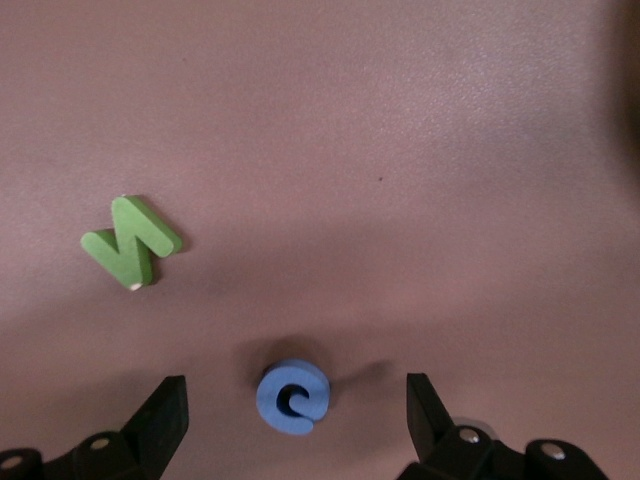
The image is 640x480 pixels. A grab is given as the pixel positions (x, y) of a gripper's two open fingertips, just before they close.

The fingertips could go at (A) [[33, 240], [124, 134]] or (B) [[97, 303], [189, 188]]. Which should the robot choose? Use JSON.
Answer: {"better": "B", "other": "misses"}

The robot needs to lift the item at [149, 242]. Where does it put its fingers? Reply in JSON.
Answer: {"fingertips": [[88, 298], [189, 186]]}

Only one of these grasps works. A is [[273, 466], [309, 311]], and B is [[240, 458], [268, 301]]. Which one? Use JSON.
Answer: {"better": "A", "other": "slips"}

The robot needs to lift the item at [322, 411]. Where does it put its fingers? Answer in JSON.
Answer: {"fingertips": [[235, 378], [351, 407]]}

